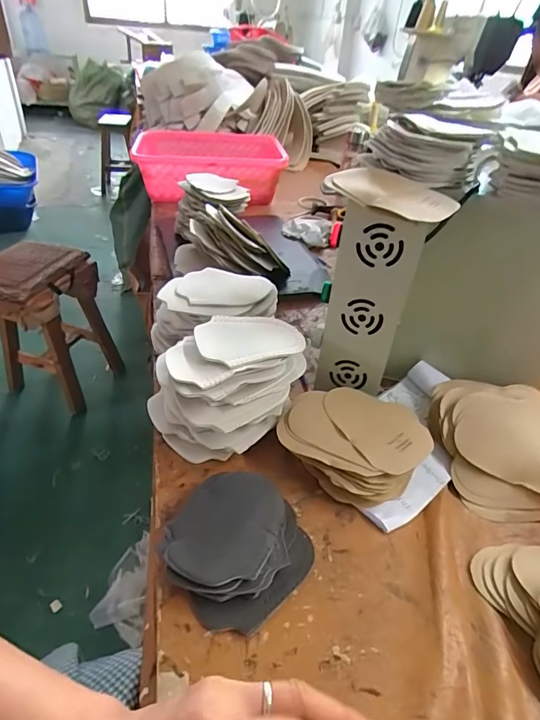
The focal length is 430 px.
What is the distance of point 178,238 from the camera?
933 mm

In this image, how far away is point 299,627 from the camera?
37.8 cm

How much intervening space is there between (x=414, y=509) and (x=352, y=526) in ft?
0.236

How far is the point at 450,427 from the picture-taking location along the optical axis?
514mm

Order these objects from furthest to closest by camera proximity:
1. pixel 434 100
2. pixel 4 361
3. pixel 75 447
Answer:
pixel 4 361
pixel 75 447
pixel 434 100

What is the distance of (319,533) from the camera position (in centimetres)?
44.9

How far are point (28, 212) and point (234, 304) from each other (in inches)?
84.89

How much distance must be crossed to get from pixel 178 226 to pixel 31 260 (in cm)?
60.4

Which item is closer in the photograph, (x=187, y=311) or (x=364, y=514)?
(x=364, y=514)

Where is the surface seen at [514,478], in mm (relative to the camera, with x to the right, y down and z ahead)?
(274, 133, 483)

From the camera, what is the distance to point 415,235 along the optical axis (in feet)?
1.449

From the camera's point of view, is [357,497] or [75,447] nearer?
[357,497]

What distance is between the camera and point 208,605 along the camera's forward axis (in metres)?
0.385

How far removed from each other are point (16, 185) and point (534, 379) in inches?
94.11

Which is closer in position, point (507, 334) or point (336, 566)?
point (336, 566)

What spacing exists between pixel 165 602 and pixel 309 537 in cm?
15.0

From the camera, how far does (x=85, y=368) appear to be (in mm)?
1576

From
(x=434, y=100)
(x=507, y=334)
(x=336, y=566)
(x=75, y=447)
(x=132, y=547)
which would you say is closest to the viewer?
(x=336, y=566)

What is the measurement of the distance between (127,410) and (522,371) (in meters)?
1.205

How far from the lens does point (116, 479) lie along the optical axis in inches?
50.66

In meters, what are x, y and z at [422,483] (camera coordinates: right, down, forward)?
(0.175, 0.141, 0.493)

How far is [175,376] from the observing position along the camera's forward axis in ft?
1.528

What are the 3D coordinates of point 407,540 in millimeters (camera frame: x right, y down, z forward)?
(142, 186, 444)
